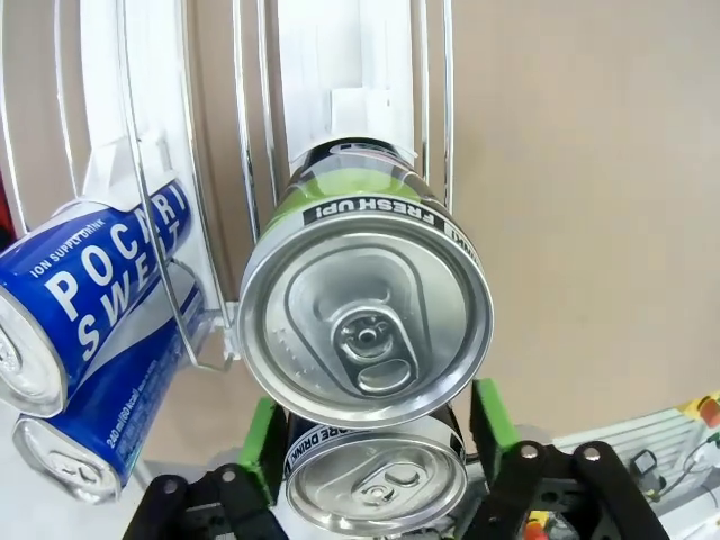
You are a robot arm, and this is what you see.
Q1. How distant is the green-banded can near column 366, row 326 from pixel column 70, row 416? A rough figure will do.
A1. 0.11 metres

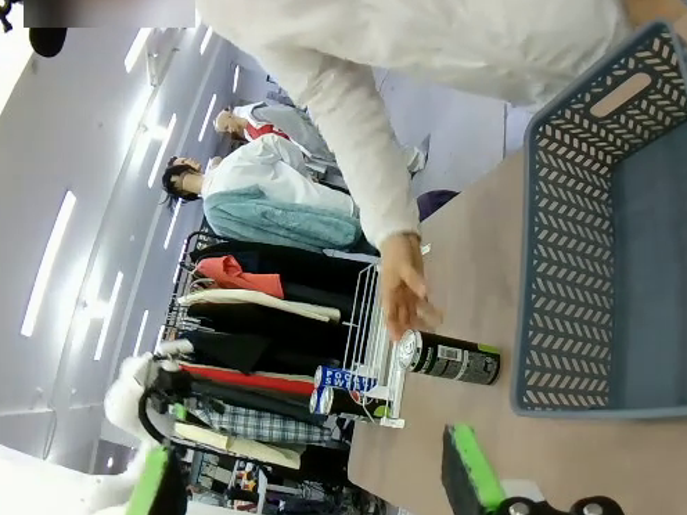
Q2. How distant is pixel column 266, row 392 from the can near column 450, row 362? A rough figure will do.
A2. 0.99 metres

